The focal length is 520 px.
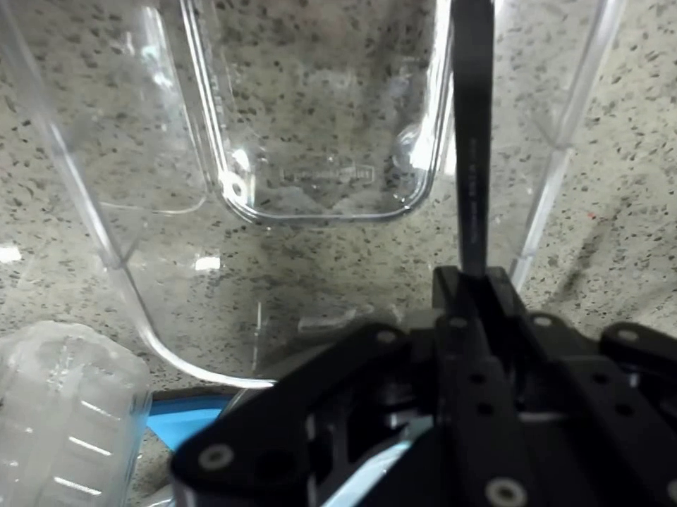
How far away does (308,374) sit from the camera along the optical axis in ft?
0.352

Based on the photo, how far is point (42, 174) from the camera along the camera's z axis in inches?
9.24

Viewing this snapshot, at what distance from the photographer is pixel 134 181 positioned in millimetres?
238

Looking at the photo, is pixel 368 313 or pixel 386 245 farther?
pixel 368 313

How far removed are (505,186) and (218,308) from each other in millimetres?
174

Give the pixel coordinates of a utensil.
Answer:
[473, 155]

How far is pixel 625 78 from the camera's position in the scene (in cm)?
20.2

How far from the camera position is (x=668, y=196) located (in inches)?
9.76

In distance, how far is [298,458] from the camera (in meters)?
0.087

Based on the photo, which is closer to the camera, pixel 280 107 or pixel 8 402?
pixel 280 107

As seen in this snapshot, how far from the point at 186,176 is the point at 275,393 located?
157 mm

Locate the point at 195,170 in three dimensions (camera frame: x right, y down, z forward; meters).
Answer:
(-0.062, -0.036, 0.234)

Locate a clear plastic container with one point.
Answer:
(85, 204)

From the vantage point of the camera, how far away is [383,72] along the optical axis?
0.201 metres

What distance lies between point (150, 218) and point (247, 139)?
67mm

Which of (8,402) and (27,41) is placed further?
(8,402)

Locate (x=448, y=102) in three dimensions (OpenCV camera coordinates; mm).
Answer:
(45, -62, 208)

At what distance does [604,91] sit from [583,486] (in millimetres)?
180

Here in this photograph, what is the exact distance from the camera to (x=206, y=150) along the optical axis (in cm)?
22.6
